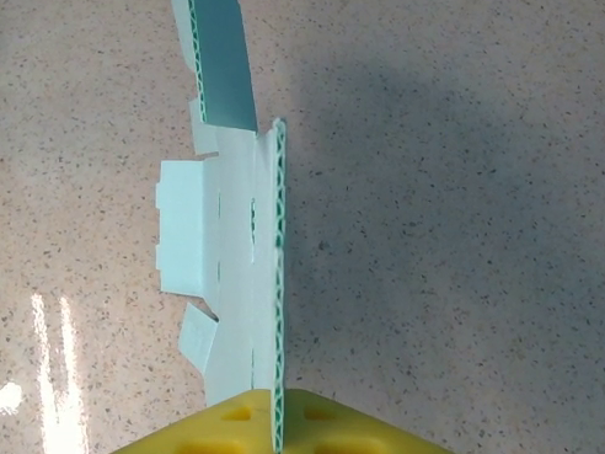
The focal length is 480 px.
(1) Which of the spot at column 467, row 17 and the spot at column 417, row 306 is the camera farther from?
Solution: The spot at column 467, row 17.
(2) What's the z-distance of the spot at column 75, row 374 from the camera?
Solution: 33.0 centimetres.
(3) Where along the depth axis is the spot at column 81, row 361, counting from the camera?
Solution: 33.4 centimetres.
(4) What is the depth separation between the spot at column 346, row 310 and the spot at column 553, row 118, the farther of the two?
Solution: Estimated 7.0 centimetres.
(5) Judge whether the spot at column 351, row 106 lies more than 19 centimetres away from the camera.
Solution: Yes.
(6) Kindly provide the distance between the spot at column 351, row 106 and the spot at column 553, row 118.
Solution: Close to 17.2 centimetres.
